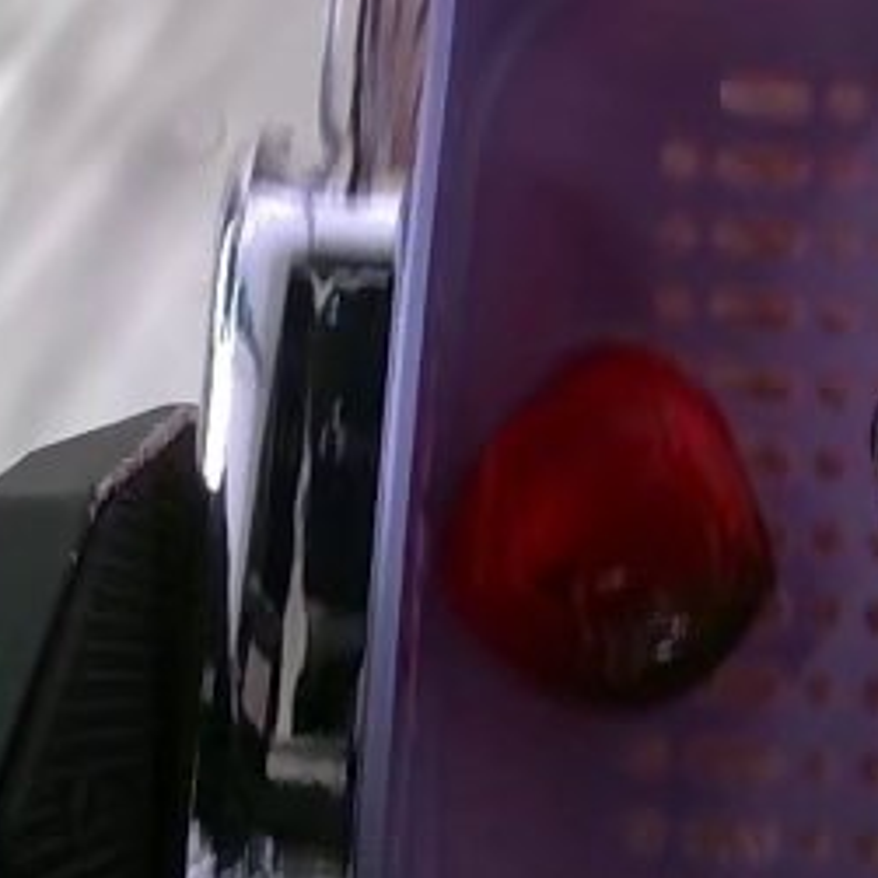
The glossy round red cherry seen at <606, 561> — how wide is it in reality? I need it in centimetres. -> 2.8 cm
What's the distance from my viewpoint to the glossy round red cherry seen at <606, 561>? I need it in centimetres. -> 11.6 cm
